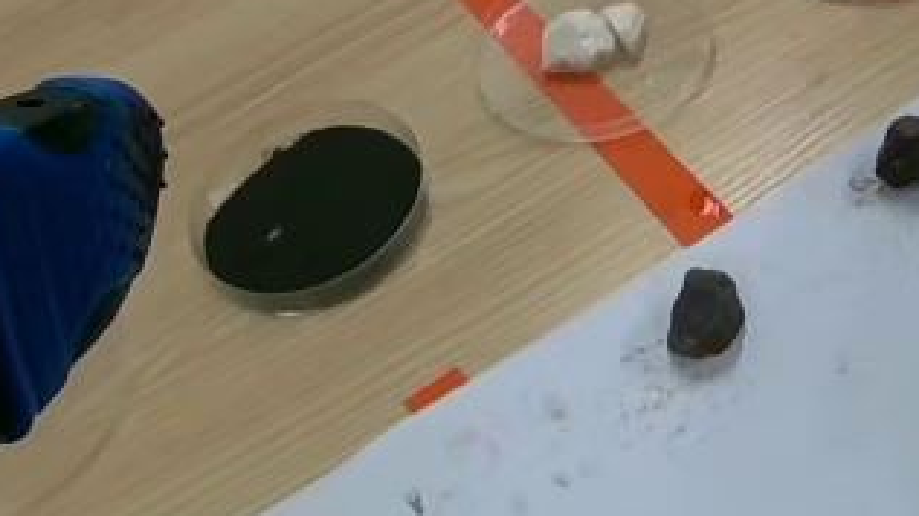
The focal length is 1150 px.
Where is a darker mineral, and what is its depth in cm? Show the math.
Location: (708, 317)
Opposite edges: (705, 271), (705, 358)
Span in pixels = 358 - 271 = 87 px
Real span ≈ 2.5 cm
Depth = focal length · real span / span in pixels = 1150 · 2.5 / 87 = 33.0 cm
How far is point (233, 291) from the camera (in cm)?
39.2
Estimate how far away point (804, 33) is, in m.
0.42
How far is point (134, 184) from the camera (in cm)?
11.2
